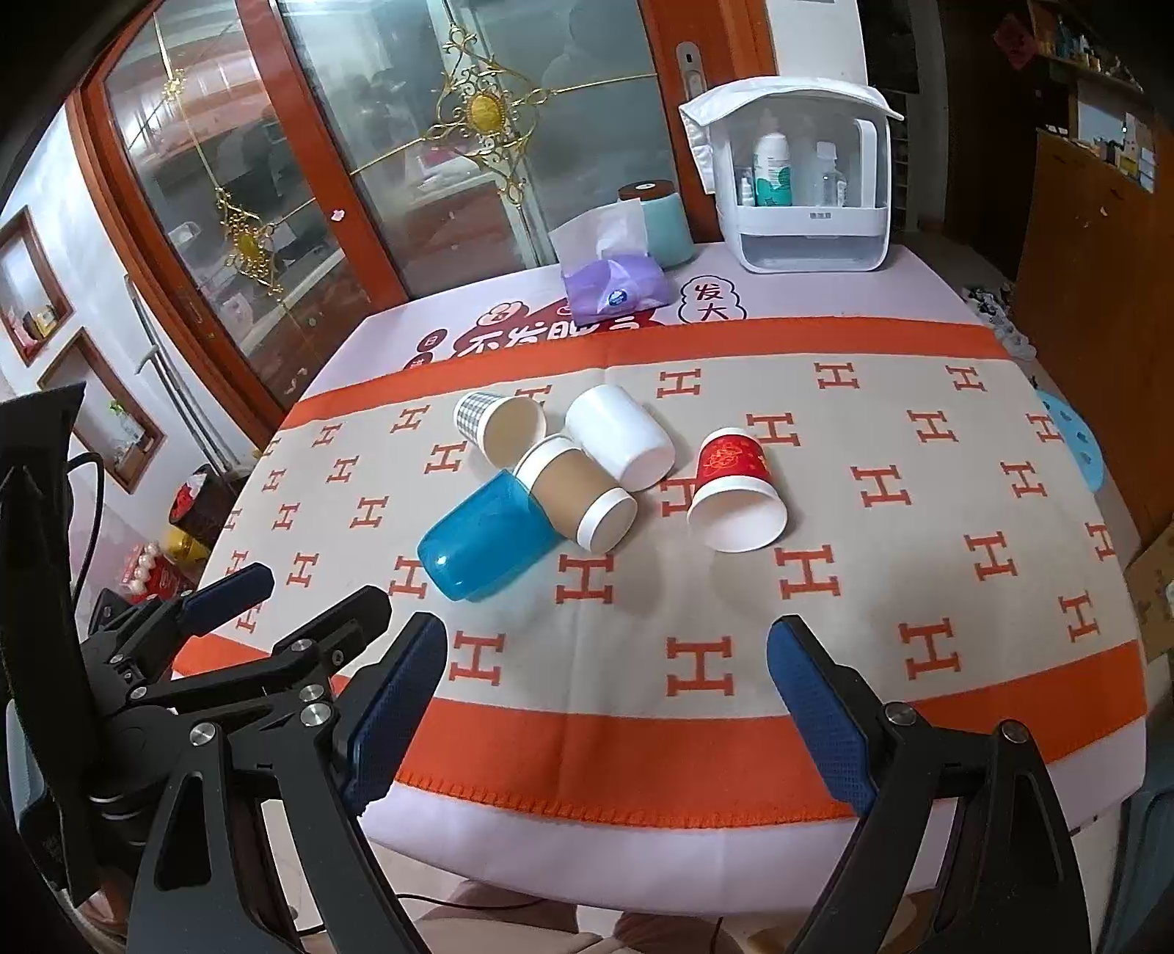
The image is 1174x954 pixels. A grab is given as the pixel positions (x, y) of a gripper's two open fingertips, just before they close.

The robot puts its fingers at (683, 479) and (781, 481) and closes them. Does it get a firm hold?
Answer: Yes

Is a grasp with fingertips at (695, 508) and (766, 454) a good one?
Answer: No

